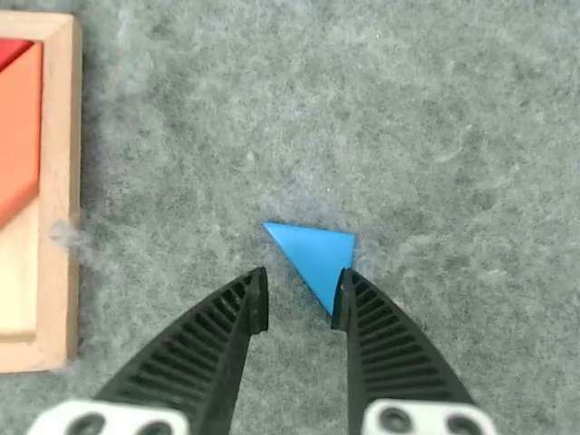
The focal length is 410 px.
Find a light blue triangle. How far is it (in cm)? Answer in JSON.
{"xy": [314, 252], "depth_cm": 15.0}
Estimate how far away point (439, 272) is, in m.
0.163
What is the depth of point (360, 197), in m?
0.162
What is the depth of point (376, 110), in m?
0.166
